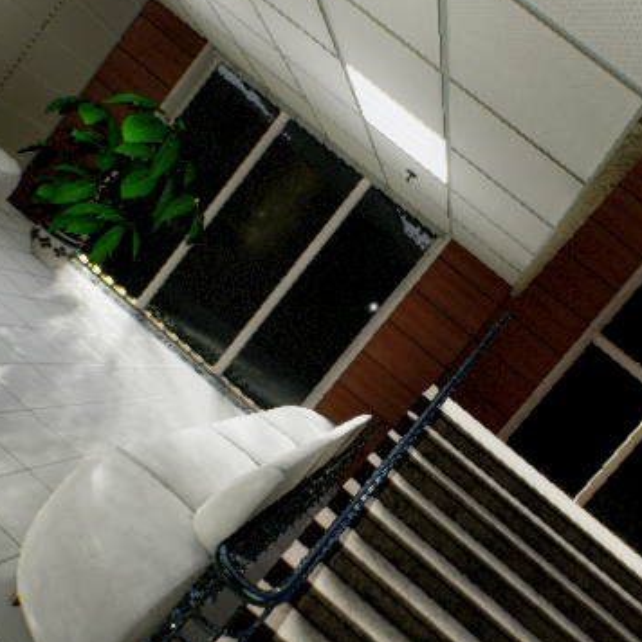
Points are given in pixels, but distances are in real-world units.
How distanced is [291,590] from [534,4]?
7.74ft

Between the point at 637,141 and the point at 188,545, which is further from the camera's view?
the point at 188,545

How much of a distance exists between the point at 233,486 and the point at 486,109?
2.44m

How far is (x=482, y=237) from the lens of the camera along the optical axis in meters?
5.84

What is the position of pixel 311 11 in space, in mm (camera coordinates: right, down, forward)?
(-28, -2005, 4049)

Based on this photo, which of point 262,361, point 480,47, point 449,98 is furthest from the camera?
point 262,361

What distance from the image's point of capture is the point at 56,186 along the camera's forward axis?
23.0 feet

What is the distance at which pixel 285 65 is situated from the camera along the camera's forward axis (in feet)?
19.4

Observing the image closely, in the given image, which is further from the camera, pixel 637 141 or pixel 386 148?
pixel 386 148

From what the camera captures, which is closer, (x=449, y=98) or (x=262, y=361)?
(x=449, y=98)

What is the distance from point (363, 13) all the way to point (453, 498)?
3.14m

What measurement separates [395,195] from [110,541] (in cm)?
574

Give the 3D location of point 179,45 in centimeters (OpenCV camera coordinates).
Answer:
(-175, -349, 815)

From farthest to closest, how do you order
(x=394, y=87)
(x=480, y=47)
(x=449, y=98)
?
1. (x=394, y=87)
2. (x=449, y=98)
3. (x=480, y=47)

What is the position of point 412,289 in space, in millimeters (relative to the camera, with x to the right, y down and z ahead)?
(1172, -368, 7177)

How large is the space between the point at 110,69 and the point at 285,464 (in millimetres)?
7037

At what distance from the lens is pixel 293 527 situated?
5256mm

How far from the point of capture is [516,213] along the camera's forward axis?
4334 millimetres

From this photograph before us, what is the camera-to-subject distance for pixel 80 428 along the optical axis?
4449 mm

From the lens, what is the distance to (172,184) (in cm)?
703

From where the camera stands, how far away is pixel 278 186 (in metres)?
7.88

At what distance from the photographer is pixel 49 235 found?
7.08m

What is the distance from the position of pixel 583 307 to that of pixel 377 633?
16.5 feet
